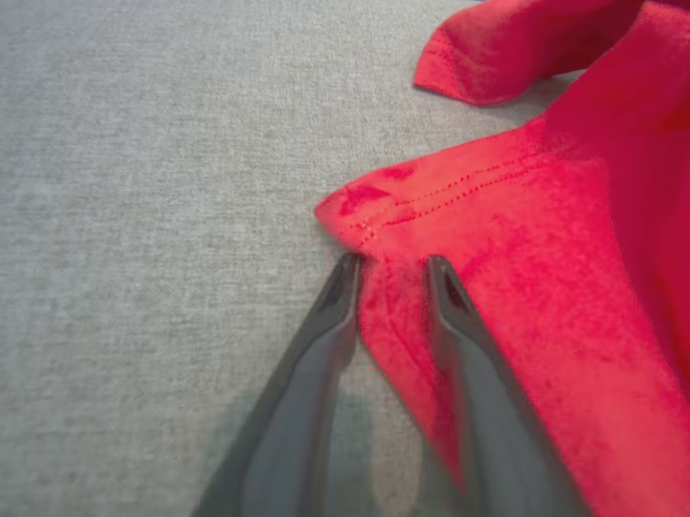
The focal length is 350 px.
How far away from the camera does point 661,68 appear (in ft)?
0.283

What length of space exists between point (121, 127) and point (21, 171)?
1.10 inches

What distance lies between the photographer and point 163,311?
87 mm

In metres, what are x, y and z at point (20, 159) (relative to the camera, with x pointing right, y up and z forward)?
(-0.090, 0.028, 0.102)

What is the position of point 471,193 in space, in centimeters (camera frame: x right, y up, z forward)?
(4.1, 2.1, 10.8)

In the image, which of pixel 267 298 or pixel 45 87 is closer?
pixel 267 298

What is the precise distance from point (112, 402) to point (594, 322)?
0.121 m

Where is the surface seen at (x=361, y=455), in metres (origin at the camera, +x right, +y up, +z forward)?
(0.004, -0.043, 0.077)

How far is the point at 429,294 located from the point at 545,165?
0.070 metres

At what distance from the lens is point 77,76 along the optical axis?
11.7 cm

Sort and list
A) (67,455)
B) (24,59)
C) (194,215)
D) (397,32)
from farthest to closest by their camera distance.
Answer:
1. (397,32)
2. (24,59)
3. (194,215)
4. (67,455)

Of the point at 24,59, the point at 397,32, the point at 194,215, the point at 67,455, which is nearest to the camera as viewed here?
the point at 67,455

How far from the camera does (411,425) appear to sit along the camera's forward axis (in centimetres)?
8.1

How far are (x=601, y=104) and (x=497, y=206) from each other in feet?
0.160

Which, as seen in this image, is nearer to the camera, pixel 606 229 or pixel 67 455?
pixel 67 455

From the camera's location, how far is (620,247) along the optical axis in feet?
0.335

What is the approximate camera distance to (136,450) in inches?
2.99

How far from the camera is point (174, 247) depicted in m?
0.094

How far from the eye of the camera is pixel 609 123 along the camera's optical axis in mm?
105

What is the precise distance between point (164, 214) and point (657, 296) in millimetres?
143

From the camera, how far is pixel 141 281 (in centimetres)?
9.0

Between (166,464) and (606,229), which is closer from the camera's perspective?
(166,464)

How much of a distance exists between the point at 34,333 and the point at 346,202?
3.12 inches
